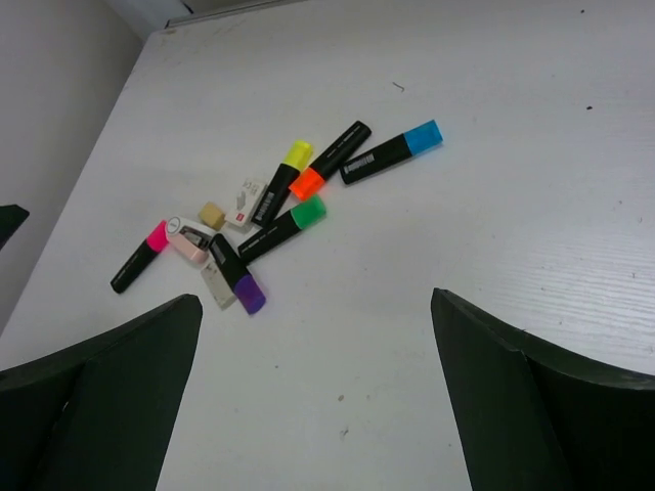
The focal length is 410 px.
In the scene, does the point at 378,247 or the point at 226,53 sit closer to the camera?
the point at 378,247

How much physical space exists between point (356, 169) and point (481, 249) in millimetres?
145

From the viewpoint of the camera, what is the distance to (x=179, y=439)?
0.392m

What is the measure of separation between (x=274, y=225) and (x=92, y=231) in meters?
0.320

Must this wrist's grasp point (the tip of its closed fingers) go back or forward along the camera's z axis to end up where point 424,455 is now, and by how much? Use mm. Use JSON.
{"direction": "forward", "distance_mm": 152}

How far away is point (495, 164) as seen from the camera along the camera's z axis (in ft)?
1.186

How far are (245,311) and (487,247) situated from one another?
0.791 feet

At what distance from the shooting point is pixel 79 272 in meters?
0.551

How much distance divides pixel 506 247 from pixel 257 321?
0.790ft

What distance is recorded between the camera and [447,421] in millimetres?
303

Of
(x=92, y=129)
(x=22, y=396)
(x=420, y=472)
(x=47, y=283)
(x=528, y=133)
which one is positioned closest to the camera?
(x=22, y=396)

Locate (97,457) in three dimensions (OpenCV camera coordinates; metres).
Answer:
(-0.049, 0.044, 0.084)

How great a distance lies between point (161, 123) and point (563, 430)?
646mm

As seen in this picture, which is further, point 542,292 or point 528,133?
point 528,133

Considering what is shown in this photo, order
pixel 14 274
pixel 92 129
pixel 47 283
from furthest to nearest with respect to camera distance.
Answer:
1. pixel 92 129
2. pixel 14 274
3. pixel 47 283

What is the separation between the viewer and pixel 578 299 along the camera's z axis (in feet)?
0.974

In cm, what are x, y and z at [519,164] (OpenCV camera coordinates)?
(16.6, -7.4, 35.3)

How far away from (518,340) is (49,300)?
63.5 centimetres

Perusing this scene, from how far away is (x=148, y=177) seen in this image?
1.850 ft

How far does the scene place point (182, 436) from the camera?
1.285ft

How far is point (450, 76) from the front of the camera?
1.365 ft

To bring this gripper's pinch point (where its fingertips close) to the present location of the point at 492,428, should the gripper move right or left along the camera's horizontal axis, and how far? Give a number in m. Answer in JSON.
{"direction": "right", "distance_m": 0.044}

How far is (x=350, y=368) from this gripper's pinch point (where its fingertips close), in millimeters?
218

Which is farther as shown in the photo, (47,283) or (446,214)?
(47,283)

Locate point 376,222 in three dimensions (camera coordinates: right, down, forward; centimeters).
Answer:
(4.5, -2.5, 39.0)

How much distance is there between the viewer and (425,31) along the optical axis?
1.488ft

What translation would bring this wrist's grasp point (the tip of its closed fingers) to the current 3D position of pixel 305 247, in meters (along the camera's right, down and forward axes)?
(-0.019, -0.021, 0.264)
